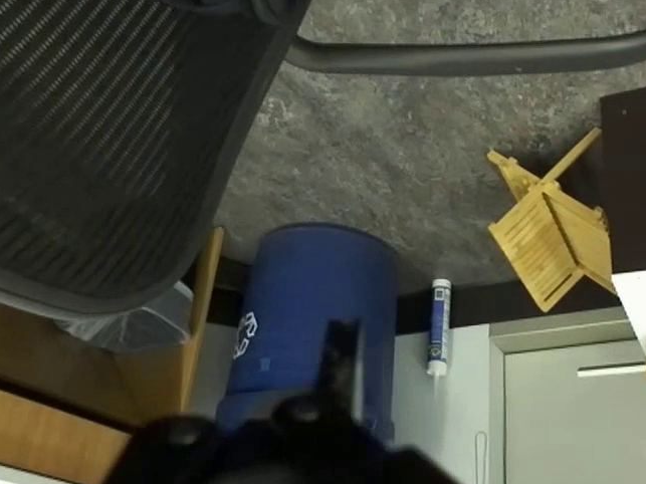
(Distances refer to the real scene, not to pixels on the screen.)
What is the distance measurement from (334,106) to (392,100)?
0.153 meters

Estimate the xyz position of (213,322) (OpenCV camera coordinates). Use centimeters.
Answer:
(-37.9, 28.5, 261.9)

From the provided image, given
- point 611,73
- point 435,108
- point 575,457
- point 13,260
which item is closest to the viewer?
point 13,260

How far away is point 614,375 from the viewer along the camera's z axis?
7.429ft

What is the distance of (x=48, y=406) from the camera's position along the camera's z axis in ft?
6.296

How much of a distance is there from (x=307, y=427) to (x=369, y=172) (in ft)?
6.613

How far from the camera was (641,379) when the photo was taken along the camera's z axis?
7.278 feet

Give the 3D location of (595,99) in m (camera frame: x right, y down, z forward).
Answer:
(0.650, -0.340, 1.720)

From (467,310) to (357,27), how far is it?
1341 millimetres

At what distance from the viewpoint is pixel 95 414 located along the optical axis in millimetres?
2051

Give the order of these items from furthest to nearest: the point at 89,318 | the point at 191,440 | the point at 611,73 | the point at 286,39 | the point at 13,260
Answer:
the point at 611,73 > the point at 286,39 > the point at 89,318 > the point at 13,260 > the point at 191,440

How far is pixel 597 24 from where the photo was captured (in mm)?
1493

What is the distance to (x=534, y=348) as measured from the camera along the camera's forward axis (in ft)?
8.127

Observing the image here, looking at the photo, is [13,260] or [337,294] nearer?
[13,260]

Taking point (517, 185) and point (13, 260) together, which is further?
point (517, 185)

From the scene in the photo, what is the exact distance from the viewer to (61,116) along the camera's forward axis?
1.501 ft

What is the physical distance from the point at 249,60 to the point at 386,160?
150.6 centimetres

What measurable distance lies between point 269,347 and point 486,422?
758 mm

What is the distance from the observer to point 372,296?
7.901 ft

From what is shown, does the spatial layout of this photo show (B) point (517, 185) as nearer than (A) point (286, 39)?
No

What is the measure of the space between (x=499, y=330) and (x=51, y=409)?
145.0 cm

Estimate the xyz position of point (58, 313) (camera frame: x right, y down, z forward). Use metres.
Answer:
(-0.163, 0.045, 0.473)

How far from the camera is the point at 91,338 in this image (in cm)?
234.3
